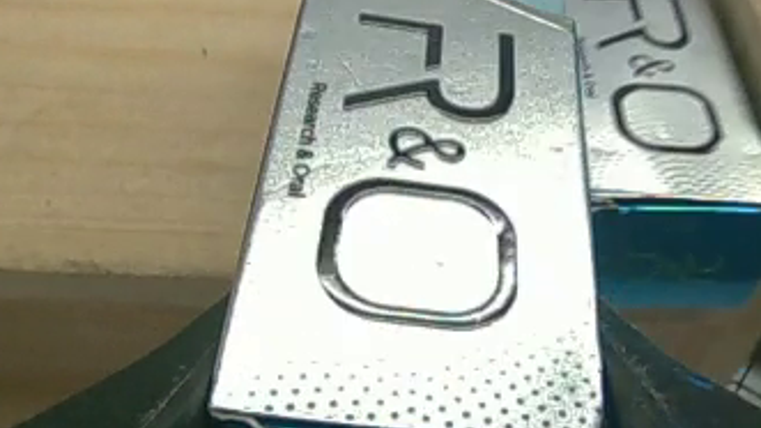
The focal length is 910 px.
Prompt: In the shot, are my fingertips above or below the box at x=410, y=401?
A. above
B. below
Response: A

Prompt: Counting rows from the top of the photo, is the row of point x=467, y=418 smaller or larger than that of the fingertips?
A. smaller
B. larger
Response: B

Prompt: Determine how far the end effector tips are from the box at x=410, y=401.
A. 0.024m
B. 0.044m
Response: B

